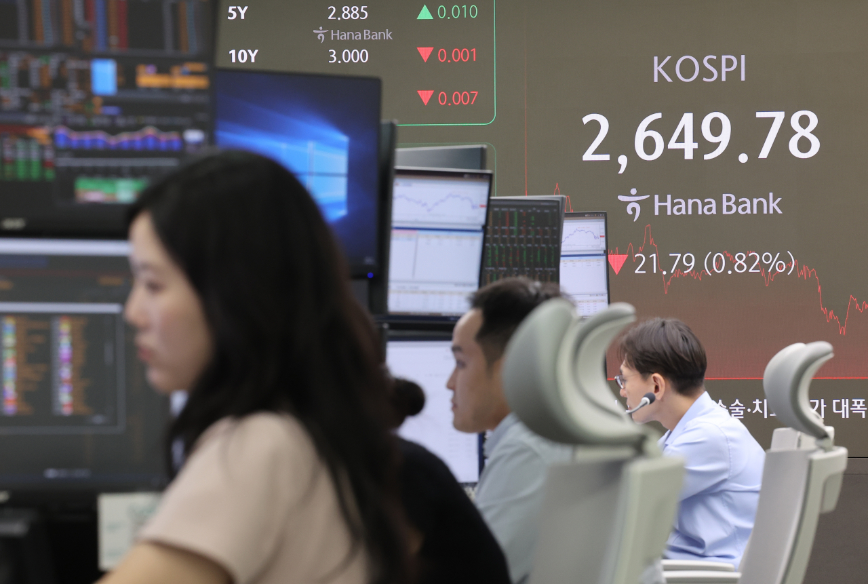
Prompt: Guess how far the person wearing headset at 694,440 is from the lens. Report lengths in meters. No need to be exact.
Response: 3.2 meters.

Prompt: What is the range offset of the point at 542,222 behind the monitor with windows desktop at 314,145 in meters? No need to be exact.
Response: 0.7 meters.

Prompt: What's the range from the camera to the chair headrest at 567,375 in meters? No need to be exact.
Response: 1.5 meters.

